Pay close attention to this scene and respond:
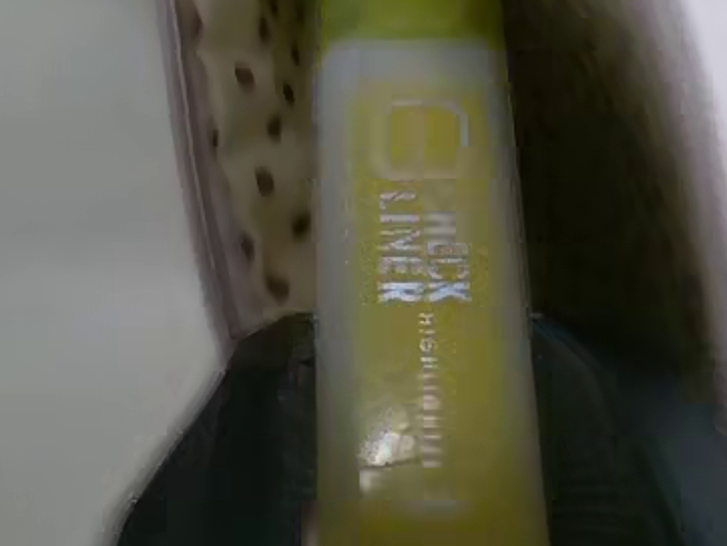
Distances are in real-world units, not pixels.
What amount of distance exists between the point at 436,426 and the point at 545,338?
0.049 feet

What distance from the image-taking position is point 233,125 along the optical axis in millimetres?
109

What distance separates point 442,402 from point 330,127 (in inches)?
1.43

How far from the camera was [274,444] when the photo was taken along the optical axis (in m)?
0.070

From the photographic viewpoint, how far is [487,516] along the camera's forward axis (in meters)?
0.080

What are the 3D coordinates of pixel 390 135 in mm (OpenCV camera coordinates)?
(3, -17, 95)

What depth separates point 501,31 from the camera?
102mm

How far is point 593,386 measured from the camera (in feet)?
0.244

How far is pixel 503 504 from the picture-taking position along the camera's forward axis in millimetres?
81

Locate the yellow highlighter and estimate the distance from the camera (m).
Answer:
(420, 336), 0.086 m

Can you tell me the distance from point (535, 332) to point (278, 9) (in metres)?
0.059

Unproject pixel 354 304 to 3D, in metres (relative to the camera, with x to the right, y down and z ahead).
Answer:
(-0.001, 0.003, 0.088)

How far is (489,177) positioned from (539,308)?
0.020 metres

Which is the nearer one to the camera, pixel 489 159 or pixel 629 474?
pixel 629 474

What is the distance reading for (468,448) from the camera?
3.24 inches

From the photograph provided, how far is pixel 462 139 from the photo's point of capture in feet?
0.313
